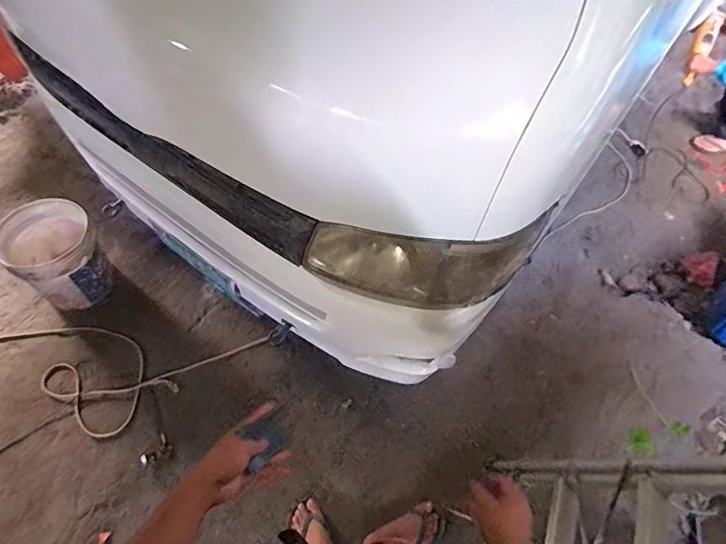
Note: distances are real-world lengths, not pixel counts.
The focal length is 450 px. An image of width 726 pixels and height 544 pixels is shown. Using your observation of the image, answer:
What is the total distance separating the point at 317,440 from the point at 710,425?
1.265 m

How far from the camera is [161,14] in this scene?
1277mm

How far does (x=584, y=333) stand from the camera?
167.7 cm

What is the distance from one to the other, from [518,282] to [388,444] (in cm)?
81.3

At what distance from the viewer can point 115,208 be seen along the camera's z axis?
154.8 cm

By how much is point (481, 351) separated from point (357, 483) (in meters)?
0.651

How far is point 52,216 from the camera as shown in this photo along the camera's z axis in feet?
5.136

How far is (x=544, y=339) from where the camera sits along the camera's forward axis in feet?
5.444

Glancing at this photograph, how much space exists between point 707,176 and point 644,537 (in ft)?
6.787

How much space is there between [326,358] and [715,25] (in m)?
2.250

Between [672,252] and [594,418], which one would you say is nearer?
[594,418]

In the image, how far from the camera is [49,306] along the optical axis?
163.4 centimetres

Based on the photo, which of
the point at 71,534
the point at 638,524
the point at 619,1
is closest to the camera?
the point at 619,1

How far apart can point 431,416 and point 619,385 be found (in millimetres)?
663

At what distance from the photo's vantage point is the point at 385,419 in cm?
148.0

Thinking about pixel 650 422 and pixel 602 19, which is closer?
pixel 602 19

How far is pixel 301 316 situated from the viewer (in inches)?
49.67

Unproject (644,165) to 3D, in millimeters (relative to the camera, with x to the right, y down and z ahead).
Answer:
(1353, -512, 2258)

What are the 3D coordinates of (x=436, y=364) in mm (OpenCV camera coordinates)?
(194, 251, 1226)

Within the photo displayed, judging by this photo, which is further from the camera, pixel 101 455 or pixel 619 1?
pixel 101 455

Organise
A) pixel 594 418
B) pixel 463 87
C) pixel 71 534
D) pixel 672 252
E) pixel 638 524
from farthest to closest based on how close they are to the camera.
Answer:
1. pixel 672 252
2. pixel 594 418
3. pixel 71 534
4. pixel 638 524
5. pixel 463 87

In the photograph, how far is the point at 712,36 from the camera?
6.925ft

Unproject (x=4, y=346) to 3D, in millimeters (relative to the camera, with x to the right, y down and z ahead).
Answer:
(-1312, 272, 1556)
